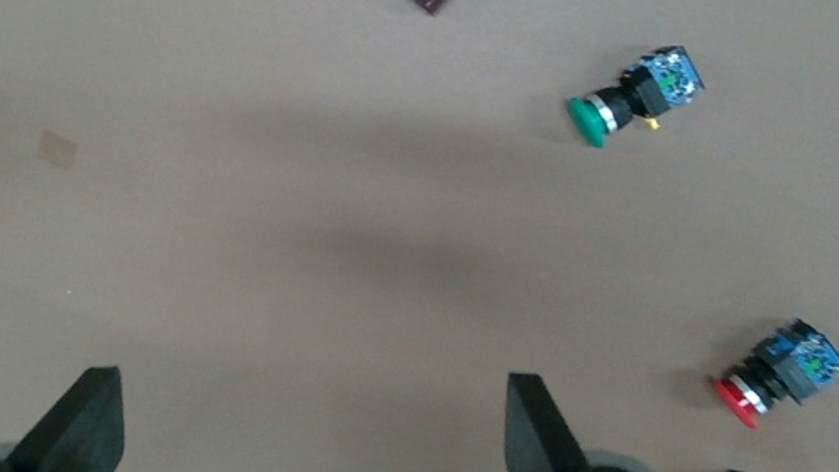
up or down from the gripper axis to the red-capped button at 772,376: Down
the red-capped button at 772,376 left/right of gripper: Right
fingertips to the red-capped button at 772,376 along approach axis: 27 cm
